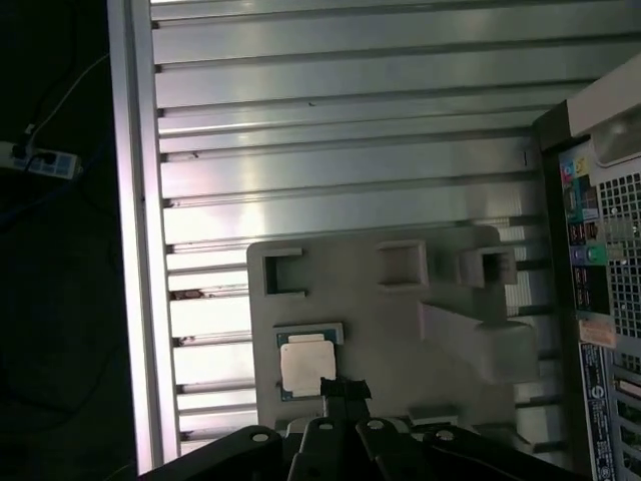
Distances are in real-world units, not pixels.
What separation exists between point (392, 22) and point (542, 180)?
19.2 centimetres

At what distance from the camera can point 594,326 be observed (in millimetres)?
307

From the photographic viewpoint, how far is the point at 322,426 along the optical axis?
116 millimetres

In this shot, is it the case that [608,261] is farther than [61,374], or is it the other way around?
[61,374]

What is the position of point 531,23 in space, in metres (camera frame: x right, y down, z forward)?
(0.191, -0.200, 0.354)

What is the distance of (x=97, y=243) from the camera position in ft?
3.725

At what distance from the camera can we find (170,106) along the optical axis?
0.344 m

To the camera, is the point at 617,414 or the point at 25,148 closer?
the point at 617,414

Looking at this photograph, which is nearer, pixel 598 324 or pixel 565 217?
pixel 598 324

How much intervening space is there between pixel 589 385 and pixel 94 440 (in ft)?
4.137

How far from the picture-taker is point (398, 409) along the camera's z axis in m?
0.332

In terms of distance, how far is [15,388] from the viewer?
3.665 feet

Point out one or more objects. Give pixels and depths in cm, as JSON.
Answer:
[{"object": "cpu", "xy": [305, 363], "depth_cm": 31.7}]

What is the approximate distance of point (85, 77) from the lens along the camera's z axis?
1.164 meters

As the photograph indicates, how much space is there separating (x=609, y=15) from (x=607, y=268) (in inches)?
9.38

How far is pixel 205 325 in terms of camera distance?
0.337 m

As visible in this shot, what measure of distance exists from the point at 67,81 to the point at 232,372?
1.229 metres

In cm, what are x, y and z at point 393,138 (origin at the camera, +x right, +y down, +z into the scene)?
(6.4, -9.4, 35.0)
